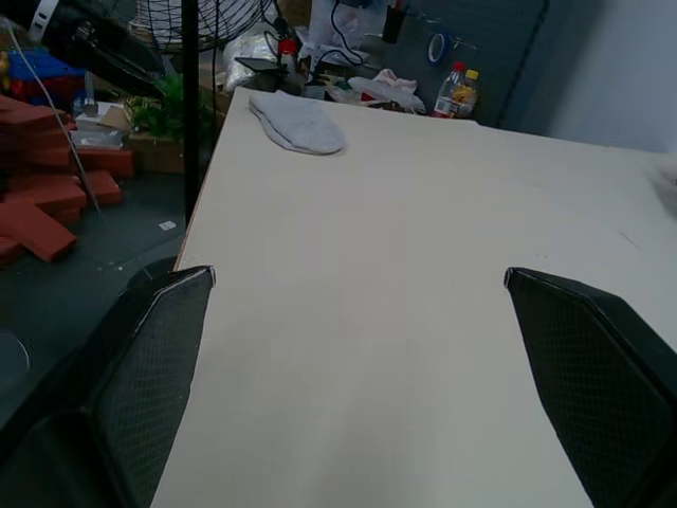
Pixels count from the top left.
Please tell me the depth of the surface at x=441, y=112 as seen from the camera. 107.3 centimeters.
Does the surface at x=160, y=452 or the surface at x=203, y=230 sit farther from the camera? The surface at x=203, y=230.
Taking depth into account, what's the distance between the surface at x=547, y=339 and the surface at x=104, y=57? 43.9 centimeters.
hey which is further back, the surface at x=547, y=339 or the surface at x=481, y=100 The surface at x=481, y=100.
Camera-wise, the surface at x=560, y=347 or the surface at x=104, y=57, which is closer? The surface at x=560, y=347.
